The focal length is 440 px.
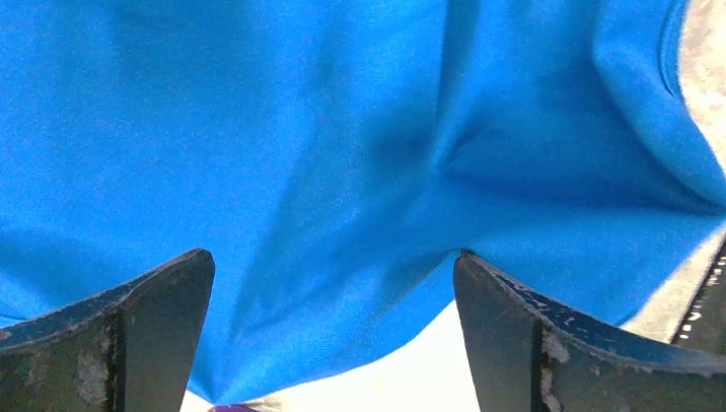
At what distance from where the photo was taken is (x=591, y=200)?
24.4cm

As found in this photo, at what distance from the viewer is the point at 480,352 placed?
0.120 metres

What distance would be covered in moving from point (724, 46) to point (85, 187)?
35.8cm

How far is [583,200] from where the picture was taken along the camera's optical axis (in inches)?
9.64

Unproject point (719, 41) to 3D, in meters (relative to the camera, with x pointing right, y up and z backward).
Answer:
(0.182, 0.084, -0.228)

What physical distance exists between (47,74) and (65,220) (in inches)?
3.36

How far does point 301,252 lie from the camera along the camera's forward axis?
26.2cm

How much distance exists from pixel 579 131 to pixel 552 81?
0.100 ft

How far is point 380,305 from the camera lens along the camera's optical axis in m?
0.261

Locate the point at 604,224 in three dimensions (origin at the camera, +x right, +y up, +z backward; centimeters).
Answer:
(13.2, -1.0, -24.3)

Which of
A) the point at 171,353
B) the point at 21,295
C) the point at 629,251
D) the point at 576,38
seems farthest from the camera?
the point at 21,295

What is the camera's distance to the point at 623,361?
0.062 metres

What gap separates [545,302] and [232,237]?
0.650 feet

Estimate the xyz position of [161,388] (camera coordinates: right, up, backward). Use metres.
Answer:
(-0.051, -0.046, -0.108)

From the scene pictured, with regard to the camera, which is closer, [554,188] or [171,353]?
[171,353]

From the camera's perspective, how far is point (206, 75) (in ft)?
0.773

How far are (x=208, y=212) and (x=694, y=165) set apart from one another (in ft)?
0.869

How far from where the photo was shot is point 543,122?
0.235m

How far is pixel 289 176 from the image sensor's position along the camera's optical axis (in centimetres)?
24.8

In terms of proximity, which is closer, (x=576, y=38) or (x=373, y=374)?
(x=576, y=38)

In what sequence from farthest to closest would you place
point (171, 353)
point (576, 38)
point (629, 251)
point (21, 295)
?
point (21, 295) > point (629, 251) > point (576, 38) > point (171, 353)

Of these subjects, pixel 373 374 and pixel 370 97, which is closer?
pixel 370 97

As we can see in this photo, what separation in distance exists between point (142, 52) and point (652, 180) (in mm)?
285
